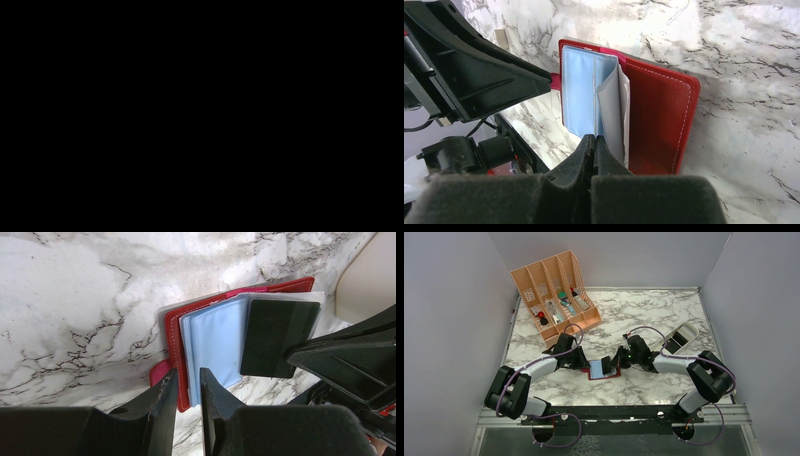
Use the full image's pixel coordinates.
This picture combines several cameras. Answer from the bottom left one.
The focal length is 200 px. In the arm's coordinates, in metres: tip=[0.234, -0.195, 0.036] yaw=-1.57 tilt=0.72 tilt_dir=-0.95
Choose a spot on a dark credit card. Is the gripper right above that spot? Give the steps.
Dark credit card: pixel (279, 337)
Where the gripper would land: (179, 362)
Gap right in the picture ≈ 0.088 m
Gap up in the picture ≈ 0.009 m
Picture right, in the arm's axes = (cos(yaw), sin(yaw)) = (cos(-1.57), sin(-1.57)) = (0.001, -1.000)
Picture up, in the arm's axes = (-sin(yaw), cos(yaw)) = (1.000, 0.001)
Move = gap right · picture right + gap up · picture up = 0.088 · (0.001, -1.000) + 0.009 · (1.000, 0.001) = (0.009, -0.088) m
Goal = tip + move = (0.234, -0.195) + (0.009, -0.088) = (0.243, -0.283) m
Length of the move = √(0.009² + (-0.088)²) = 0.088 m
Lined up (within 0.02 m)? 0.088 ≥ 0.02, so no
